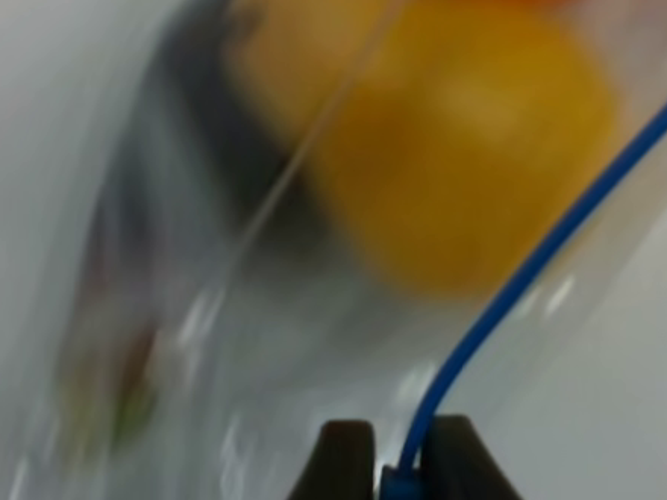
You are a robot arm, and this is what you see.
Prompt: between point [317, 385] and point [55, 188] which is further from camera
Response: point [55, 188]

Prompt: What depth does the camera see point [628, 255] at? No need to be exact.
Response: about 215 mm

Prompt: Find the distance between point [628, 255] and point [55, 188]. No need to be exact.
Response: about 165 mm

